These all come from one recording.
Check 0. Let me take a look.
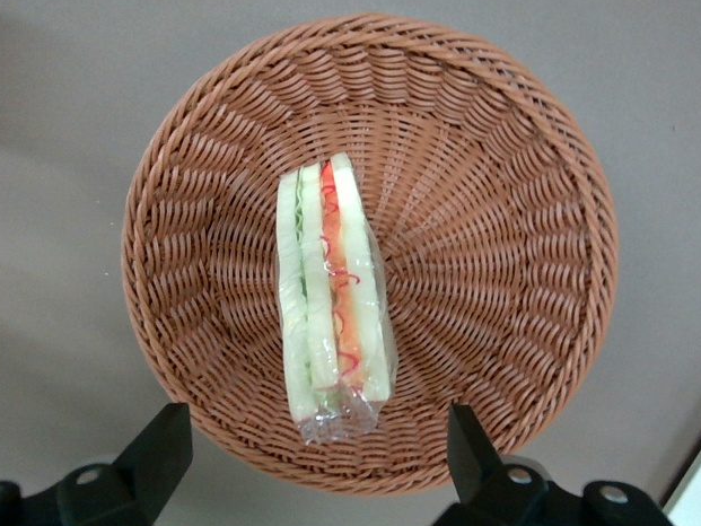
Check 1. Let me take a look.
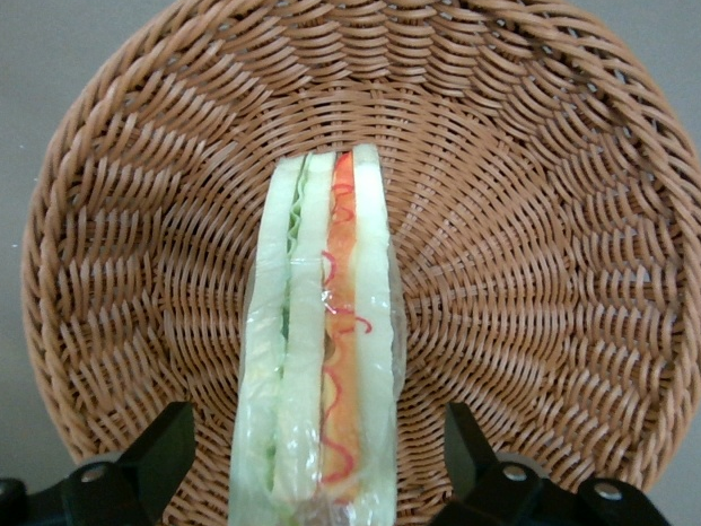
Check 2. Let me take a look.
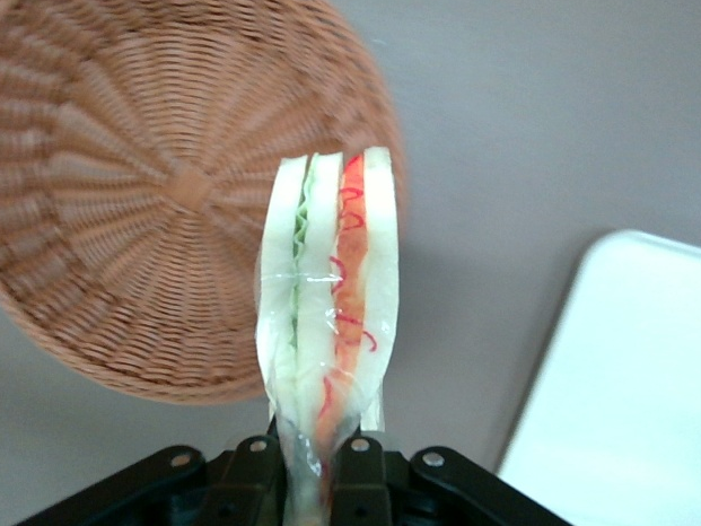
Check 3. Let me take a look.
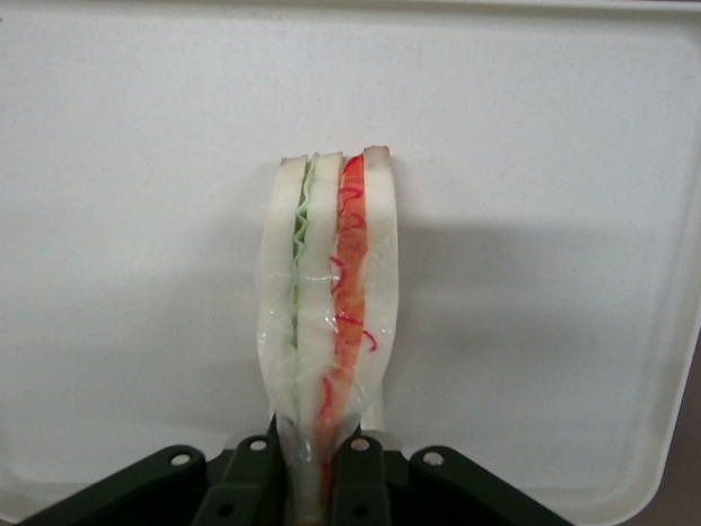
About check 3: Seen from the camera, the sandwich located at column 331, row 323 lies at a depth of 14 cm.
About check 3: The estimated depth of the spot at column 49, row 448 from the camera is 24 cm.
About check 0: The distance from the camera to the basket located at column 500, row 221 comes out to 28 cm.
